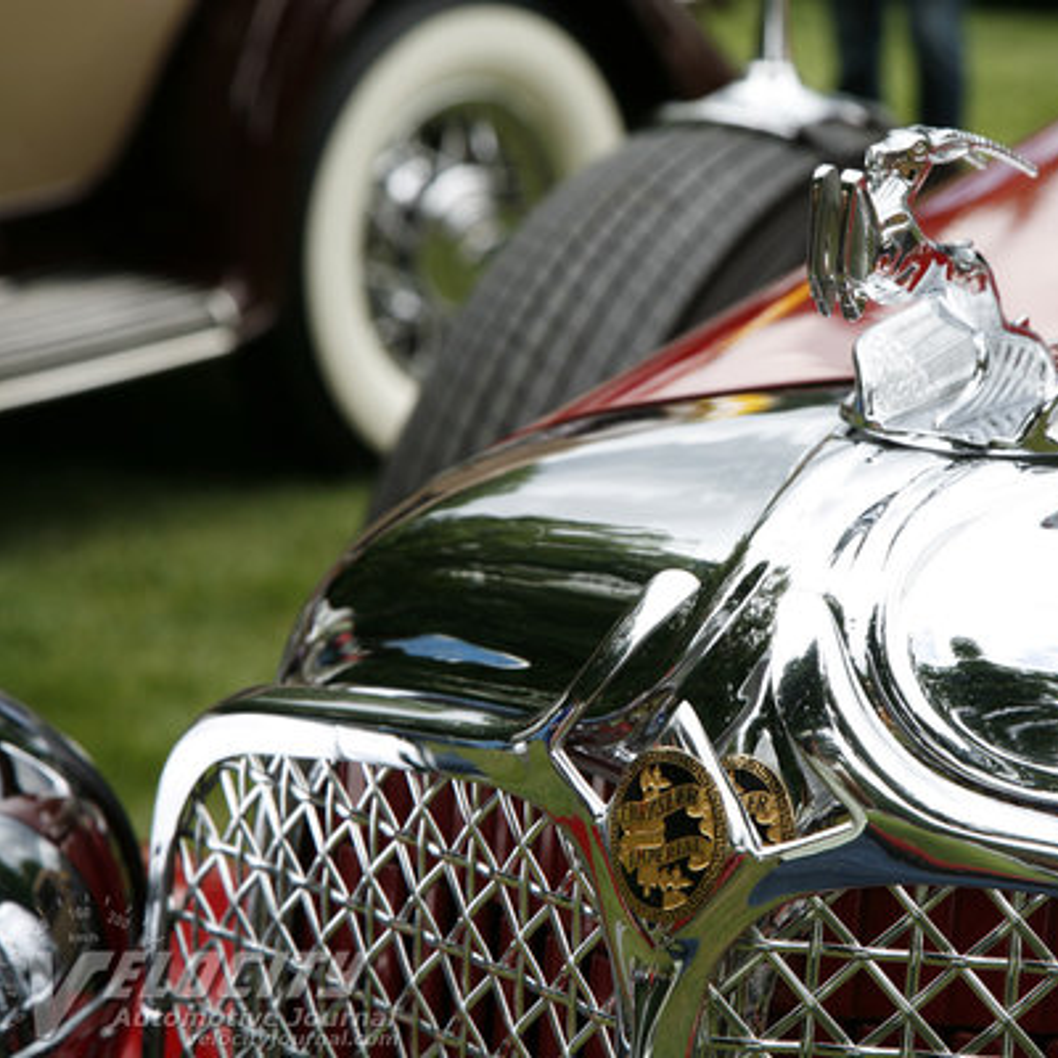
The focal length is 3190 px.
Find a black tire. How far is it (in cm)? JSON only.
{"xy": [614, 279], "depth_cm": 276.6}
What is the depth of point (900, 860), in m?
1.770
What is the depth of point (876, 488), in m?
1.875
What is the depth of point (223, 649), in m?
3.900
